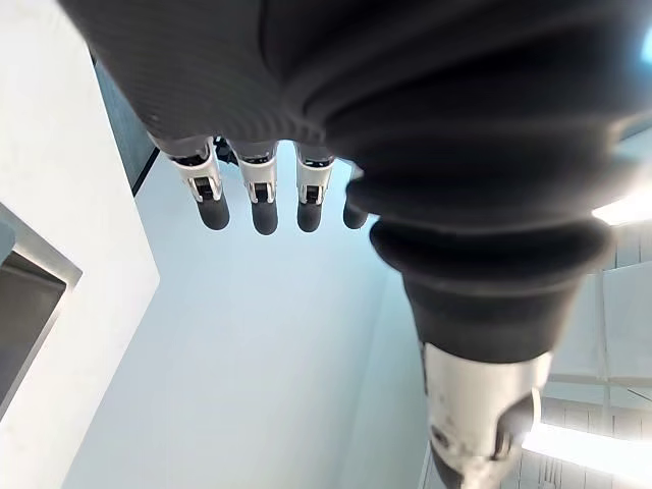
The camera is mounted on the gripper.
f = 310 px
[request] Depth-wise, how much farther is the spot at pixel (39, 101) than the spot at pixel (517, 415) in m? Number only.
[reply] 0.180
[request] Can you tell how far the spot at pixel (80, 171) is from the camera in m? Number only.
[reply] 0.370
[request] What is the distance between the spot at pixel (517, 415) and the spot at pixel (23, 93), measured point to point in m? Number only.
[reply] 0.372
